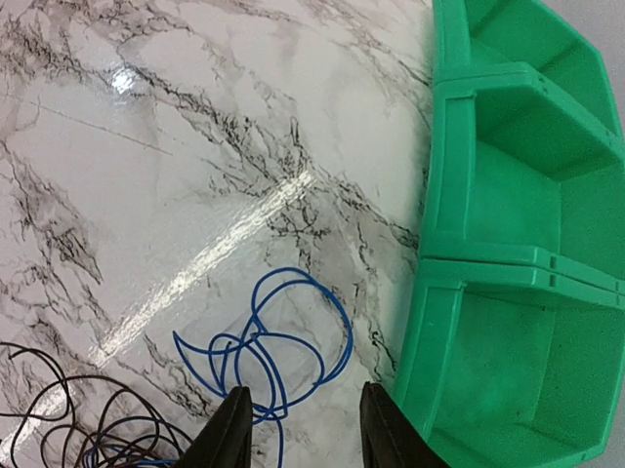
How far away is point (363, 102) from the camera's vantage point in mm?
223

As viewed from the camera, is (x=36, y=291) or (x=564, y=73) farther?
(x=564, y=73)

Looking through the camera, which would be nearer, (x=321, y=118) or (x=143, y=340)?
(x=143, y=340)

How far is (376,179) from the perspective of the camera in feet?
0.706

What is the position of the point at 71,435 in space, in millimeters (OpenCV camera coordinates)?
(-144, 126, 147)

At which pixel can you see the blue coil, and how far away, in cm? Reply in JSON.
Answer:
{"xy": [277, 342], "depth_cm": 18.6}

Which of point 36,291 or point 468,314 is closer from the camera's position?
point 36,291

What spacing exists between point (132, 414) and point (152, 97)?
0.197 meters

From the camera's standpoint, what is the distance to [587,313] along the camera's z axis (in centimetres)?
19.6

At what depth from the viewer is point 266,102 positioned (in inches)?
8.16

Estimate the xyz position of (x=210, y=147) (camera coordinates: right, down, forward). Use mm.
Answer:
(-57, -51, 195)

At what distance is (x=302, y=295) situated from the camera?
19.3cm

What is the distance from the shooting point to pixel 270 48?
8.48 inches

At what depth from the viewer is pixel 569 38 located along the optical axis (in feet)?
0.690

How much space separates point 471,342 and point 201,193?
0.205 m

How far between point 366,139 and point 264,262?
0.348ft

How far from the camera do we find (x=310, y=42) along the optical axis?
0.732ft

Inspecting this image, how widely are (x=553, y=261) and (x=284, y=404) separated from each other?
171 mm
